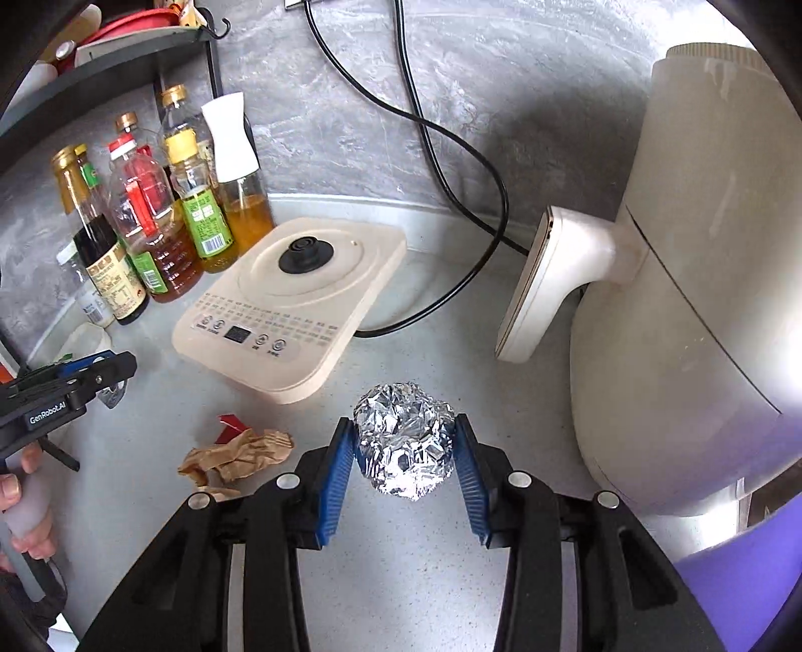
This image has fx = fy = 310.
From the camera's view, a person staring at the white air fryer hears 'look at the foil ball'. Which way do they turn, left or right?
left
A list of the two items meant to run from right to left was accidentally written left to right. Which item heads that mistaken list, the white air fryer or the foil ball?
the foil ball
